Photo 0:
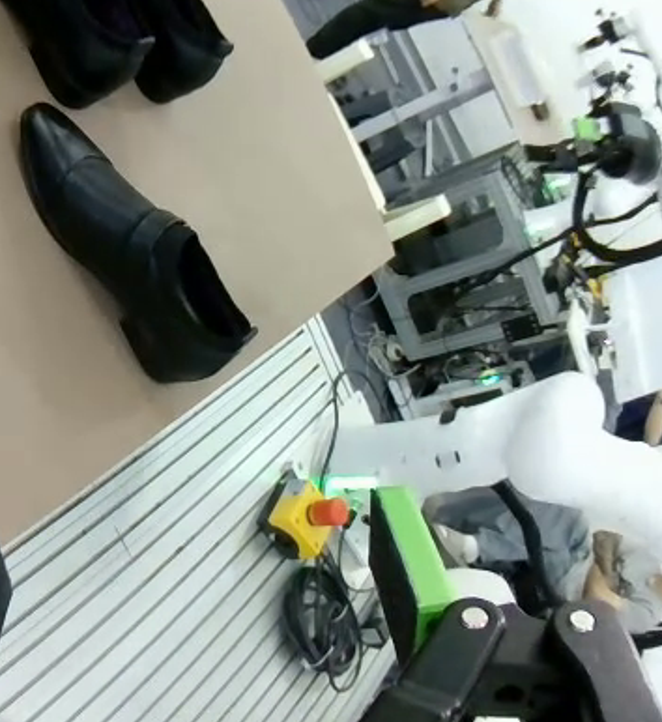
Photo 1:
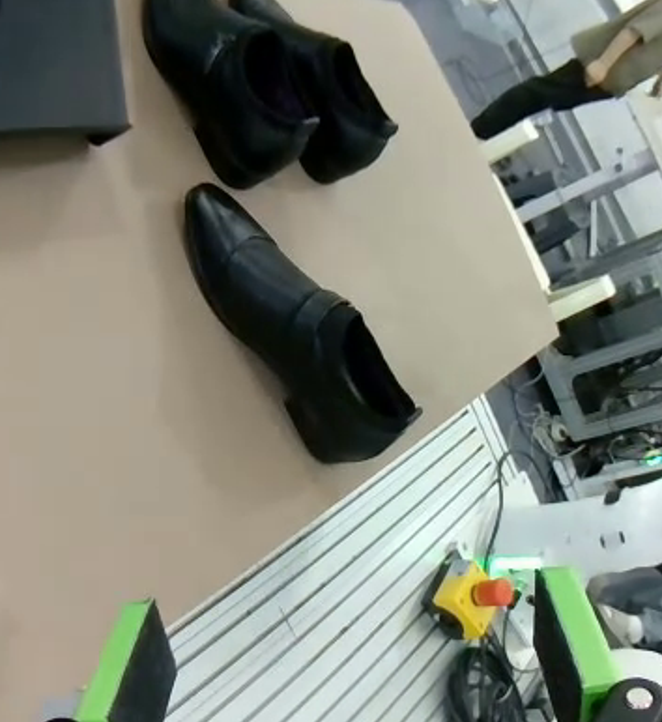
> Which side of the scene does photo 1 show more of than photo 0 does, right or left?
left
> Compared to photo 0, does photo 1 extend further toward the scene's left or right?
left
